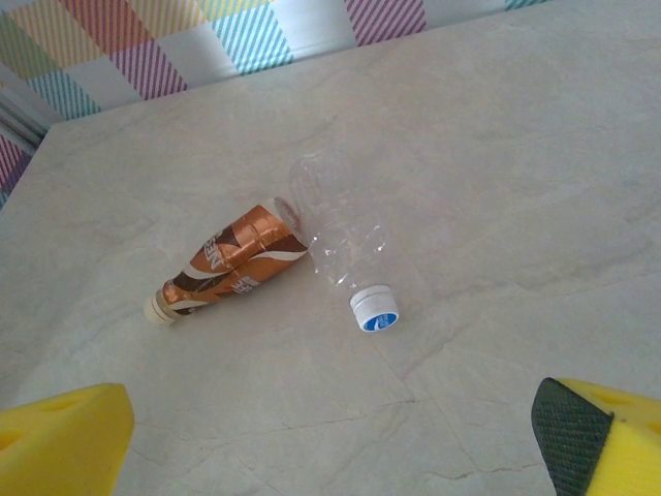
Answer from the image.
Would nudging the brown-labelled bottle at (x=232, y=264) a little to the left in the camera's view make the gap between the brown-labelled bottle at (x=232, y=264) and the gripper smaller or larger? -> larger
Which side of the brown-labelled bottle at (x=232, y=264), left or right in the camera view, faces away from the blue-and-white cap at (x=374, y=308)? -> left
